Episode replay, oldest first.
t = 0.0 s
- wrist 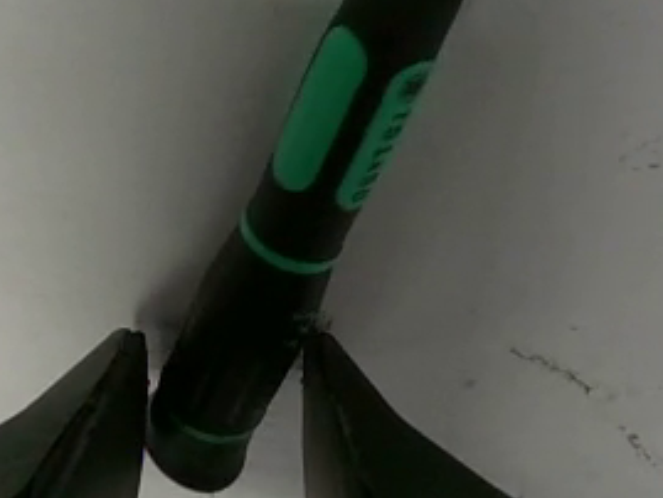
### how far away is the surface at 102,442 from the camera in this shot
10.8 centimeters.

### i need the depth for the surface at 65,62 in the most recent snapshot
11.4 centimeters.

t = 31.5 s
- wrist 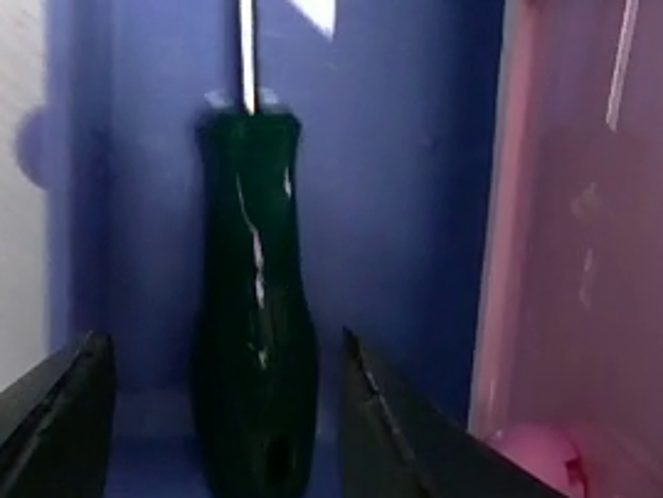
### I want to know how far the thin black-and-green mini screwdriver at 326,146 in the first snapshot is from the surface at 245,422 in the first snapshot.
5.0 centimeters.

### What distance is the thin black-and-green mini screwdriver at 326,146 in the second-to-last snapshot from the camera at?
10.9 centimeters.

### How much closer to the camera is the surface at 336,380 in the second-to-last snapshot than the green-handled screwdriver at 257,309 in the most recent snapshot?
11.3 centimeters.

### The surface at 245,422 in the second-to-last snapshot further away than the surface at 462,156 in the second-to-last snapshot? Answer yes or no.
Yes.

